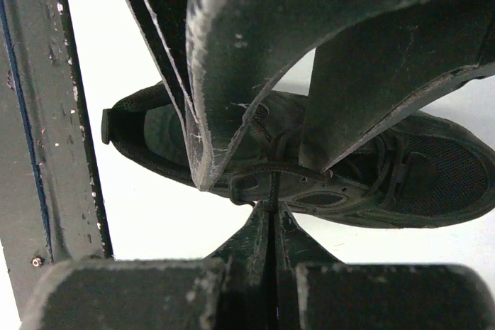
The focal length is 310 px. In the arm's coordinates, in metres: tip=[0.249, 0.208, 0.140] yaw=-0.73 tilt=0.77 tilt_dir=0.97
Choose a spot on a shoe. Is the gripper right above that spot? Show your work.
Shoe: at (421, 179)
Going straight down, the gripper lands at: (279, 191)
Gap right in the picture ≈ 0.091 m
Gap up in the picture ≈ 0.005 m
Picture right, in the arm's axes = (cos(yaw), sin(yaw)) = (cos(-0.73), sin(-0.73)) = (0.745, -0.667)
Picture up, in the arm's axes = (-sin(yaw), cos(yaw)) = (0.667, 0.745)
Move = gap right × picture right + gap up × picture up = 0.091 × (0.745, -0.667) + 0.005 × (0.667, 0.745) = (0.071, -0.057) m
New position = tip + move = (0.249, 0.208) + (0.071, -0.057) = (0.320, 0.151) m
Length of the move = √(0.071² + (-0.057)²) = 0.091 m
Lined up (within 0.02 m)? 0.091 ≥ 0.02, so no
